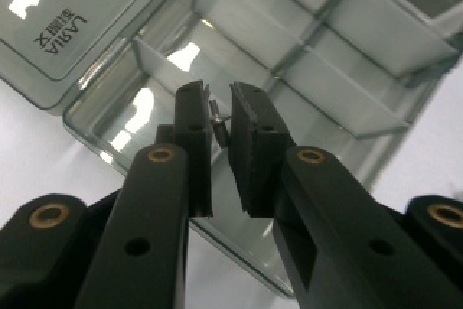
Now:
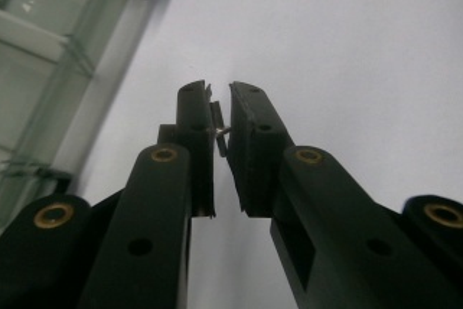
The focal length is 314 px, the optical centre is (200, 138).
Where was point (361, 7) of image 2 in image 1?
out of view
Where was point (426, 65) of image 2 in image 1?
out of view
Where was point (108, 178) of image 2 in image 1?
hidden
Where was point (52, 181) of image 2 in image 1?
hidden
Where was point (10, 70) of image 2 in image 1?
[296, 114]
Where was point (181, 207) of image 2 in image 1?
on the gripper
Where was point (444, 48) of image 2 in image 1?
out of view
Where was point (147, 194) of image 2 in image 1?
on the gripper
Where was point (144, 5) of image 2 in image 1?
[400, 90]
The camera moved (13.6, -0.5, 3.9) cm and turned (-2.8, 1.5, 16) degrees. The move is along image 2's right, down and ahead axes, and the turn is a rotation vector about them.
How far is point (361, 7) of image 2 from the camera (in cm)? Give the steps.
In image 1: out of view, so can't triangulate
Depth ≈ 17.2 cm
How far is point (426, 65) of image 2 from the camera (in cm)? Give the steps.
In image 1: out of view, so can't triangulate
Depth ≈ 17.2 cm
